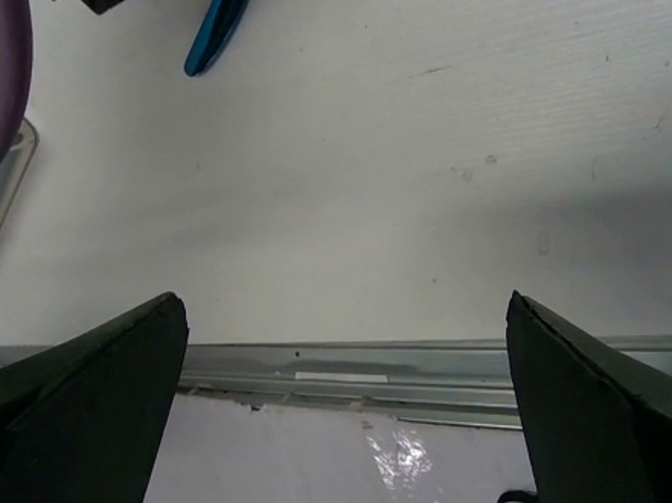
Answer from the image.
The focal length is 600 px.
What depth would a depth sensor at the camera report for point (406, 378)?
(a) 24.2 centimetres
(b) 104.9 centimetres
(c) 39.5 centimetres
(d) 64.3 centimetres
(c) 39.5 centimetres
I'm wondering how far point (293, 163) is from point (80, 186).
(a) 38.2 centimetres
(b) 19.1 centimetres
(b) 19.1 centimetres
Quick one: depth of point (80, 186)?
(a) 45.1 centimetres
(b) 25.9 centimetres
(a) 45.1 centimetres
Please compare point (259, 249) and point (262, 377) and say which is nearer to the camera.
(a) point (259, 249)
(b) point (262, 377)
(a) point (259, 249)
What's the range from the camera to point (258, 87)?
(a) 18.8 centimetres
(b) 34.3 centimetres
(c) 62.6 centimetres
(b) 34.3 centimetres
Camera-to-point (259, 281) range?
(a) 77.7 centimetres
(b) 40.9 centimetres
(b) 40.9 centimetres
